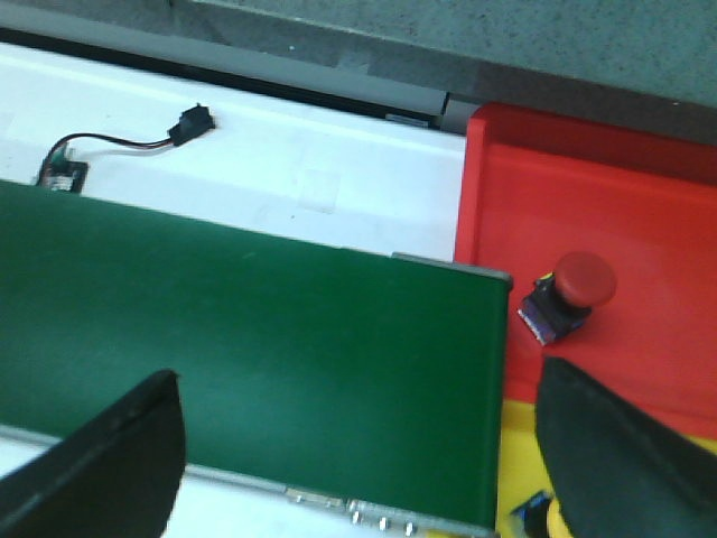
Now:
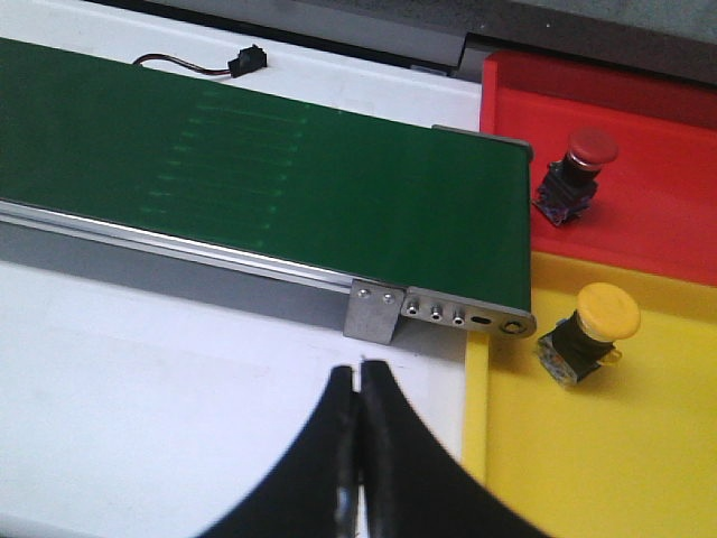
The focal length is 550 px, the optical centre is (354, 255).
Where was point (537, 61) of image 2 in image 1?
[532, 118]
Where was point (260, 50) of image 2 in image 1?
[205, 111]
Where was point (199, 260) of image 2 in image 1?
hidden
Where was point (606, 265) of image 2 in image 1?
hidden
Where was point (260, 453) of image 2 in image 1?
out of view
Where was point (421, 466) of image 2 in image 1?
on the gripper
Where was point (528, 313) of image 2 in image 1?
[489, 531]
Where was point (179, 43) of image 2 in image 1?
[115, 98]
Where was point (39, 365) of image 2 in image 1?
out of view
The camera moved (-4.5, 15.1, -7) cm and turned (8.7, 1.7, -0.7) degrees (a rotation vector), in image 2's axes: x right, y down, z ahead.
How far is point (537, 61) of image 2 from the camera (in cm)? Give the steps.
Same point in image 1: (532, 118)
Lens distortion: small
Without the rotation = (532, 118) rotated by (-8.7, -1.7, 0.7) degrees = (511, 207)
Disparity in y = 207 - 61 = 146 px
Pixels from centre = 207 - 255 = -48 px
Depth = (focal length * move down - pixels from centre * move ahead) / disparity = (550 * 15.1 - (-48) * (-7)) / 146 = (8305 - 336) / 146 = 7969 / 146 = 54.6 cm
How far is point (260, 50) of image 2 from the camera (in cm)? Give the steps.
Same point in image 1: (205, 111)
Lens distortion: small
Without the rotation = (205, 111) rotated by (-8.7, -1.7, 0.7) degrees = (193, 195)
Disparity in y = 195 - 50 = 145 px
Pixels from centre = 195 - 255 = -60 px
Depth = (focal length * move down - pixels from centre * move ahead) / disparity = (550 * 15.1 - (-60) * (-7)) / 145 = (8305 - 420) / 145 = 7885 / 145 = 54.4 cm
